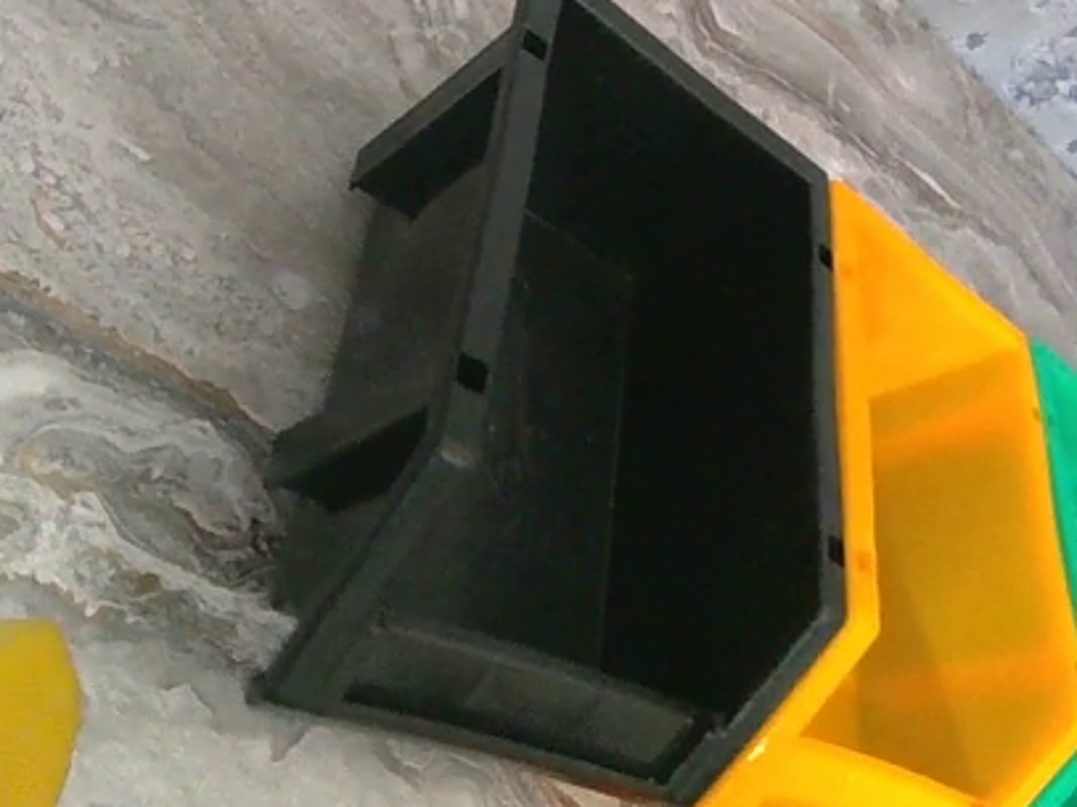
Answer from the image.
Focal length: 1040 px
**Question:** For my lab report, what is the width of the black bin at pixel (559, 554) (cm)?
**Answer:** 13

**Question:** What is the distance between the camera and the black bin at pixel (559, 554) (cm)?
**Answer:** 31

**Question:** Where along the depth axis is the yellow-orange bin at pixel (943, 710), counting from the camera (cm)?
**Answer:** 34

